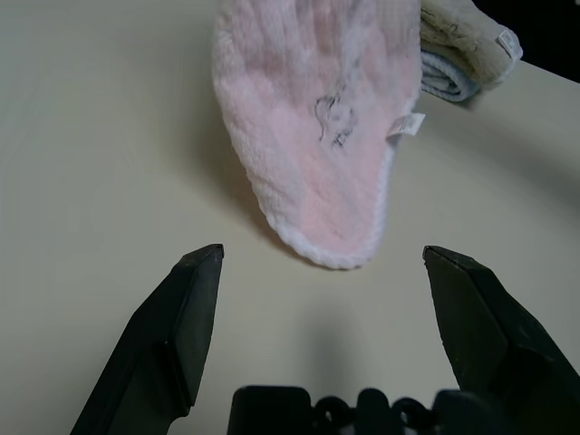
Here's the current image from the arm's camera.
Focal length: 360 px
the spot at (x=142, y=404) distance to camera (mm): 71
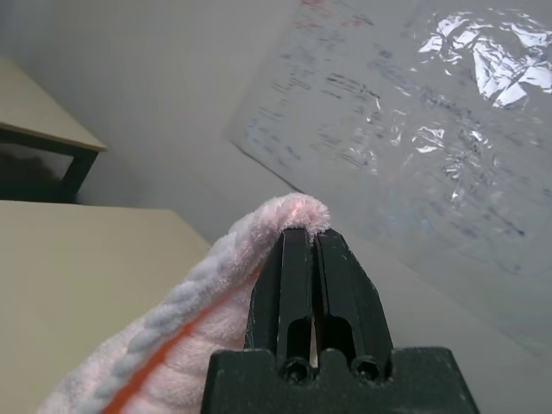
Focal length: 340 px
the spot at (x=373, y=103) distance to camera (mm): 1250
